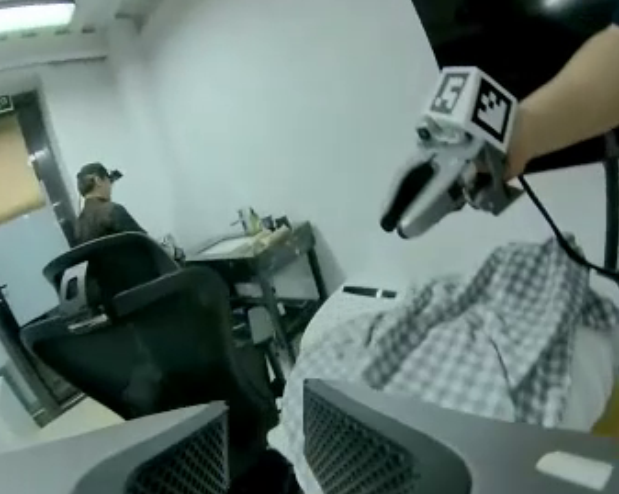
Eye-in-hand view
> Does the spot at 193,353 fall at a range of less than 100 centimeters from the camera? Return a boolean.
True
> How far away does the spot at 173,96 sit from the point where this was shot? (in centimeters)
Roughly 183.4 centimeters from the viewpoint.
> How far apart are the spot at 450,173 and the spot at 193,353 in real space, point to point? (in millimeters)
The distance is about 634 millimeters.
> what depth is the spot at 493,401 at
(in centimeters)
I'd estimate 22.4 centimeters.
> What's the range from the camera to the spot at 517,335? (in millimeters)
Approximately 280 millimeters.
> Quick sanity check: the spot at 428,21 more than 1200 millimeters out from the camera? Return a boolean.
False
